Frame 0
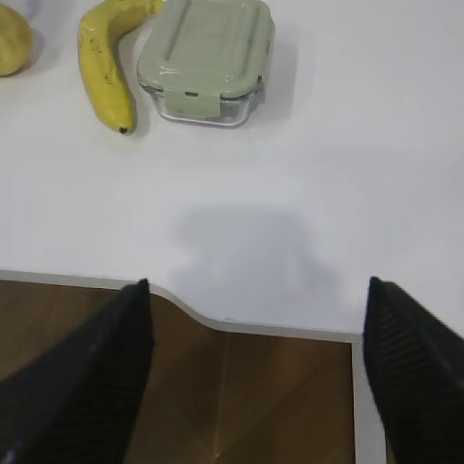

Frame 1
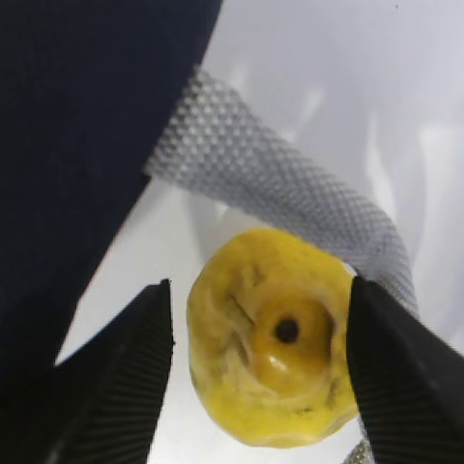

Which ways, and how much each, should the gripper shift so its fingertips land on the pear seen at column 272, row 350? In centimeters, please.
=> right 0.4 centimeters, down 0.9 centimeters, back 0.3 centimeters
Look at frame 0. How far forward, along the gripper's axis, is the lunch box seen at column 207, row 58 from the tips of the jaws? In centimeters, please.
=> 32.3 centimeters
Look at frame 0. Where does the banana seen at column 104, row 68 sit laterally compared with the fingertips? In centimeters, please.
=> left 13.0 centimeters
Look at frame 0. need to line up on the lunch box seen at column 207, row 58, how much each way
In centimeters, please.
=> left 3.6 centimeters, up 2.7 centimeters
